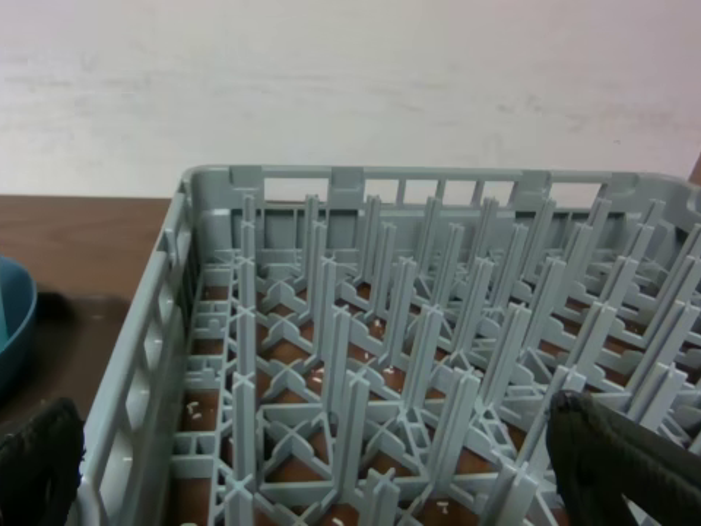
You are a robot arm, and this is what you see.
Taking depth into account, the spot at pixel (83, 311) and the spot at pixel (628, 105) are 643 mm apart.
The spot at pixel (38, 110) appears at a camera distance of 513 mm.
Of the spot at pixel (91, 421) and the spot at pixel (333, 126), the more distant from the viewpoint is the spot at pixel (333, 126).
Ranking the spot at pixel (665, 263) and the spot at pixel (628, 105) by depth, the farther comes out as the spot at pixel (628, 105).
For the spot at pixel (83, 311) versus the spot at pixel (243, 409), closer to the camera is the spot at pixel (243, 409).
